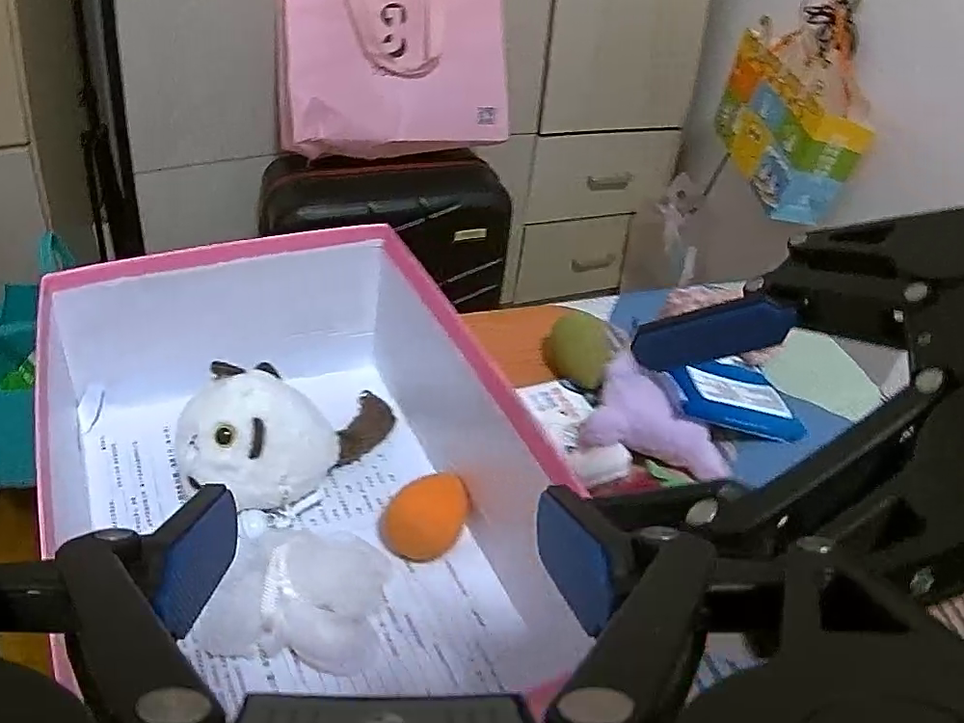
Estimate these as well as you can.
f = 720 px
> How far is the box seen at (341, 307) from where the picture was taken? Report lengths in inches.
17.5 inches
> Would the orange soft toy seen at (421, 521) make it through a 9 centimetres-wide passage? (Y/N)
Y
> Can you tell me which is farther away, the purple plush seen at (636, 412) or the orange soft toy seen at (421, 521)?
the purple plush
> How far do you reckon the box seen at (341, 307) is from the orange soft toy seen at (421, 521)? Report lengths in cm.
15.1 centimetres
